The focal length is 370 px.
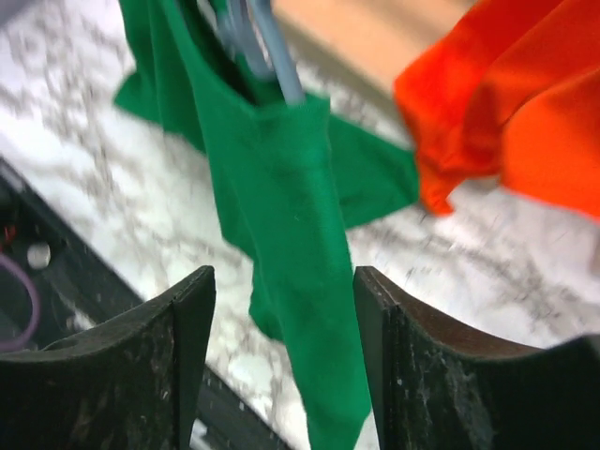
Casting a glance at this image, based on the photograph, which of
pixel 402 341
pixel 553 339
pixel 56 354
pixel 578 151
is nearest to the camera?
pixel 56 354

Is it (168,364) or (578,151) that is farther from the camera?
(578,151)

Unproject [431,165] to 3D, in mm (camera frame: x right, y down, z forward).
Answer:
(157, -74, 444)

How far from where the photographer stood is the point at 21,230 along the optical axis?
490 mm

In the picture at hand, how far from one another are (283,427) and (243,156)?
362mm

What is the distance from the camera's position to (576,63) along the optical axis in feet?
0.886

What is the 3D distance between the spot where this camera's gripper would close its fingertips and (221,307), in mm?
336

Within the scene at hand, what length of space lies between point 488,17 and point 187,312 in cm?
54.5

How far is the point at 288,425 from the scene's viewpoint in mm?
427

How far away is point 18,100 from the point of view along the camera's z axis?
1.768ft

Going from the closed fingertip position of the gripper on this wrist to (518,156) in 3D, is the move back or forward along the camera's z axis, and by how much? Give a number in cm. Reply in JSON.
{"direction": "forward", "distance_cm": 9.1}

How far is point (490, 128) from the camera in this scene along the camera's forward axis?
13.97 inches

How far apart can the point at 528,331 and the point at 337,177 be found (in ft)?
0.989

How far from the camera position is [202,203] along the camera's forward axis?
1.617 ft

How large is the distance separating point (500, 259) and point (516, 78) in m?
0.236

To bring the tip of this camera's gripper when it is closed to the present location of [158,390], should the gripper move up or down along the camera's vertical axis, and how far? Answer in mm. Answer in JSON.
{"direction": "down", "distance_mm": 21}

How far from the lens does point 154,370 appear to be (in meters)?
0.085

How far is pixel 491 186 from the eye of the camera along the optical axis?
18.31 inches

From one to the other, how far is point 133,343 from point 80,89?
59.4 centimetres

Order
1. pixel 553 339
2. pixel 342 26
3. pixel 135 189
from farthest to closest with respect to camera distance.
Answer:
pixel 342 26 → pixel 135 189 → pixel 553 339

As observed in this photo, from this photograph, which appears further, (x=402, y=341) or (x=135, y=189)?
(x=135, y=189)

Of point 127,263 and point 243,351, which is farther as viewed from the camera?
point 127,263

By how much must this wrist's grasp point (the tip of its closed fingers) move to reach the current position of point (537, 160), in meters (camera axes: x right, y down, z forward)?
(0.159, -0.061, 0.086)

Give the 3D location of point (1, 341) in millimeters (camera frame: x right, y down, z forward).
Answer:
(-375, 144, 455)

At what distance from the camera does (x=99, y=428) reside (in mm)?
66

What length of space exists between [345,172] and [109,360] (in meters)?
0.445

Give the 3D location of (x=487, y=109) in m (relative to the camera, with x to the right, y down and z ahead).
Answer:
(0.176, -0.111, 0.346)
